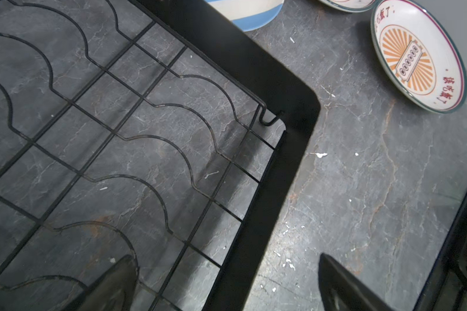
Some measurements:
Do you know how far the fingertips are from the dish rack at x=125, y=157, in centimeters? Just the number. 12.1
